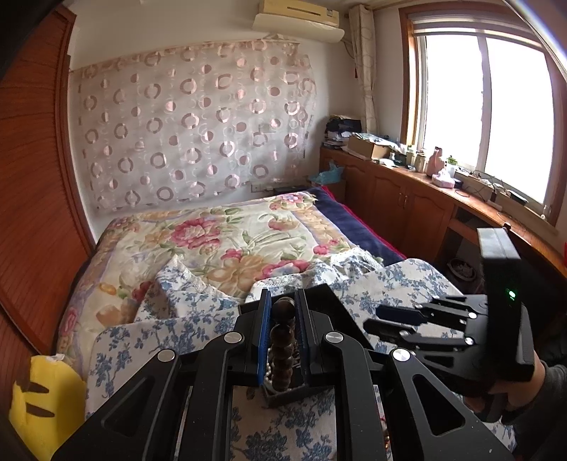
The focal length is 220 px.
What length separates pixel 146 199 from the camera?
1708 mm

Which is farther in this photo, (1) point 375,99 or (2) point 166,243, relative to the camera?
(1) point 375,99

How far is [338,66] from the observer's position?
1.686 m

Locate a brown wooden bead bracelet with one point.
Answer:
(282, 340)

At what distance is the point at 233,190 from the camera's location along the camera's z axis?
2022mm

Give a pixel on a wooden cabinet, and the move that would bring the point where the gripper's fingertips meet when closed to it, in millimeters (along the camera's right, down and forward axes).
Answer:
(407, 198), offset (856, -331, 1180)

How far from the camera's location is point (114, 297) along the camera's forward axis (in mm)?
597

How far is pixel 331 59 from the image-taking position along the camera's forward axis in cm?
162.0

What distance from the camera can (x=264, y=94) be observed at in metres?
1.638

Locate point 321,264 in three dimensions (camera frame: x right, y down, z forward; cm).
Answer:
(13.9, 8.1, 77.5)

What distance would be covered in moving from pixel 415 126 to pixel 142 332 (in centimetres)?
222.4

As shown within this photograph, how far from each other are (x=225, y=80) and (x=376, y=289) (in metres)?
1.950

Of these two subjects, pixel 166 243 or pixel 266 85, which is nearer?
pixel 166 243

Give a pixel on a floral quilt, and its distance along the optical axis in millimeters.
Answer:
(220, 241), 996 millimeters

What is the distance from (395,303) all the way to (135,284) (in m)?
0.864

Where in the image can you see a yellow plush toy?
(38, 400)

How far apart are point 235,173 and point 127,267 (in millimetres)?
1429

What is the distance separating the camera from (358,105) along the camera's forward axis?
1.845m

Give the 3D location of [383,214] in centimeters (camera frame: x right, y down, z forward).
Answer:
(78.1, -20.9, 155.7)

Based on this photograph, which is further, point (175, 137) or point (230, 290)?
point (175, 137)

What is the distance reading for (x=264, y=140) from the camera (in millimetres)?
1881
